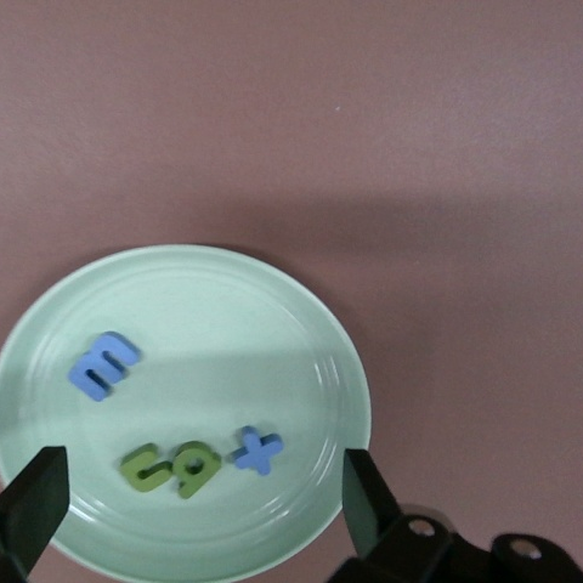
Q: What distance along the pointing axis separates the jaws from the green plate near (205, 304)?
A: About 9.5 cm, forward only.
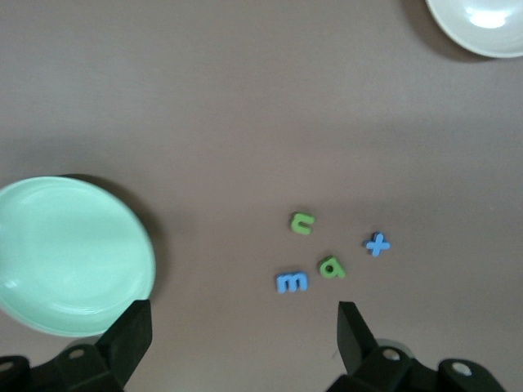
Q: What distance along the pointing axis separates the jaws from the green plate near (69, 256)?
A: About 21.0 cm, forward only.
